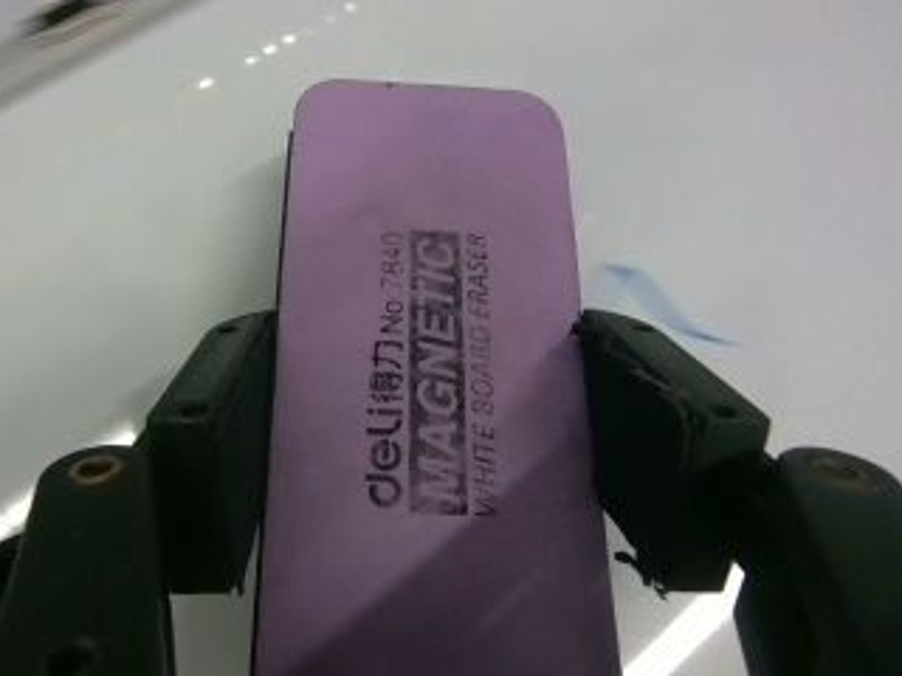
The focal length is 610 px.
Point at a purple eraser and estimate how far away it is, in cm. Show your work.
Location: (432, 539)
Edges: (277, 378), (582, 378)
Apparent size = 582 - 277 = 305 px
Actual size ≈ 4.4 cm
Depth = focal length · actual size / apparent size = 610 · 4.4 / 305 = 8.8 cm
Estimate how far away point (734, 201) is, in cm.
14.3
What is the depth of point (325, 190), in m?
0.098
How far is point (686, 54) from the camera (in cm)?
15.8
